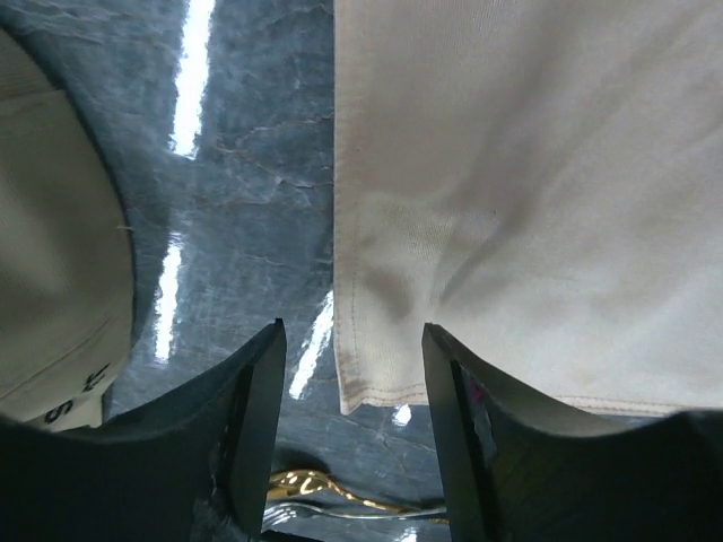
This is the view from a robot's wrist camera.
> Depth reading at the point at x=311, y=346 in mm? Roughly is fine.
175 mm.
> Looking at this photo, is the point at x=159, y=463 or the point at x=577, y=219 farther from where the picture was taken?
The point at x=577, y=219.
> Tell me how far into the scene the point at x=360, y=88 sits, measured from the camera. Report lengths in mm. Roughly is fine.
112 mm.
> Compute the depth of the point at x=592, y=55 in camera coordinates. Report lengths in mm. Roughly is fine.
104 mm.
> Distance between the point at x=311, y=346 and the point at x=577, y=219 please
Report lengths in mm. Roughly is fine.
105 mm.
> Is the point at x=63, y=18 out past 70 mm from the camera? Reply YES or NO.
YES.
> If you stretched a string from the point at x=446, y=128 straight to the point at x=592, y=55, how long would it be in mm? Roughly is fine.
37 mm.
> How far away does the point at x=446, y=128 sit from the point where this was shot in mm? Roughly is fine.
117 mm.
